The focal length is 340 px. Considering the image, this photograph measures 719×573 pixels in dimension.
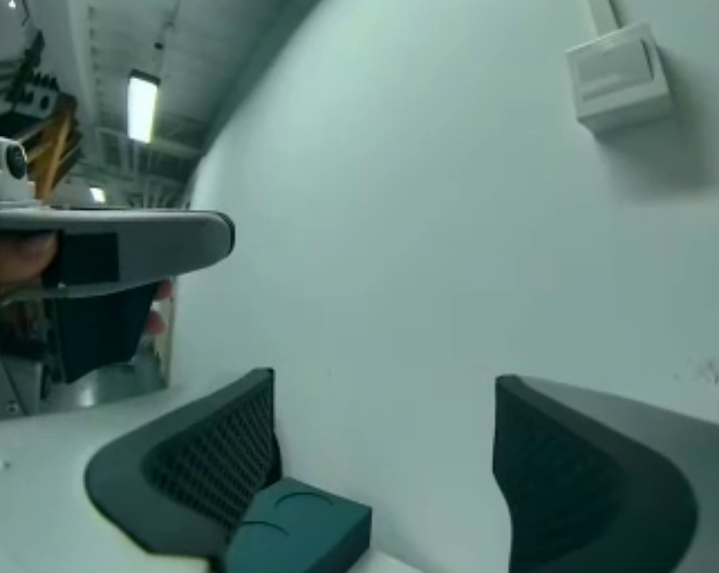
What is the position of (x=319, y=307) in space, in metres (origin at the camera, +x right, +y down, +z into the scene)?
(-0.082, 0.044, 0.701)

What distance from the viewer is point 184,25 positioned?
1517 mm

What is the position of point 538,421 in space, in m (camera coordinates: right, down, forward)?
(0.038, 0.031, 0.068)

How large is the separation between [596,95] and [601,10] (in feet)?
0.45

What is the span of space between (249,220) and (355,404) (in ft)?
2.83

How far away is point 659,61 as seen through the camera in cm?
17.3

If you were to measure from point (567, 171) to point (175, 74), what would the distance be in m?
2.75

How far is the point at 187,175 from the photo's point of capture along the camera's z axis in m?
3.70

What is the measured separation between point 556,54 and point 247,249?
109.9 cm

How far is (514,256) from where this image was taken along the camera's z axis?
344 mm

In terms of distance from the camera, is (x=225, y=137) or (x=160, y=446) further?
(x=225, y=137)

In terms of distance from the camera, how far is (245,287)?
3.785ft

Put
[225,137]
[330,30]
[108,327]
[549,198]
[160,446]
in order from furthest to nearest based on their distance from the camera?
1. [225,137]
2. [330,30]
3. [549,198]
4. [108,327]
5. [160,446]

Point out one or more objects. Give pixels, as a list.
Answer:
- teal box (294, 540)

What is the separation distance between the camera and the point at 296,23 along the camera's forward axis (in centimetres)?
112.9

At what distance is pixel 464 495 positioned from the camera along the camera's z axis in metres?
0.38

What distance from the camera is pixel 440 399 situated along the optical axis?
42.3 centimetres

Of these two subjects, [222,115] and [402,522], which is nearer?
[402,522]
